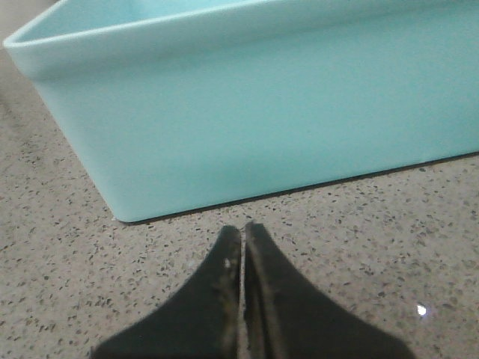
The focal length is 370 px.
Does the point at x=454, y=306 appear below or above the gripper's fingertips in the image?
Below.
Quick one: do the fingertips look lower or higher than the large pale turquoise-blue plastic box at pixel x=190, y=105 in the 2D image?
Lower.
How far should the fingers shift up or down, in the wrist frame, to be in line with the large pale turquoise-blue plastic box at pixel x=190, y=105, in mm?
41 mm up.
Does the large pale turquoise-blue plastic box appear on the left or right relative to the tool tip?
Left.
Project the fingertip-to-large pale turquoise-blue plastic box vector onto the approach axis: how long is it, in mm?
57 mm.
